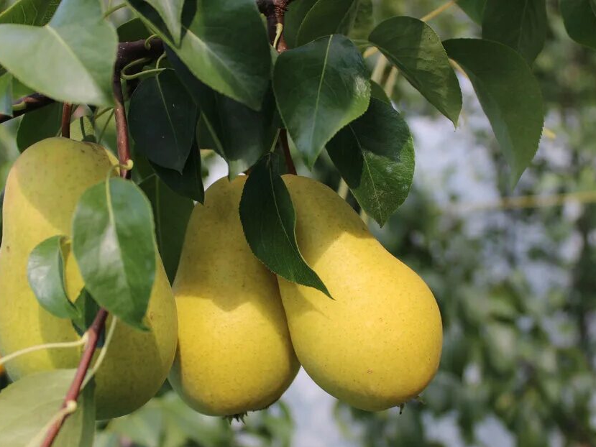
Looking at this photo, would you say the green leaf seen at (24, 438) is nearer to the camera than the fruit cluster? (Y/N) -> Y
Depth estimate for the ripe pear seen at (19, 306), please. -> 507 mm
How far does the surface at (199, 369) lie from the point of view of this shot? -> 542 mm
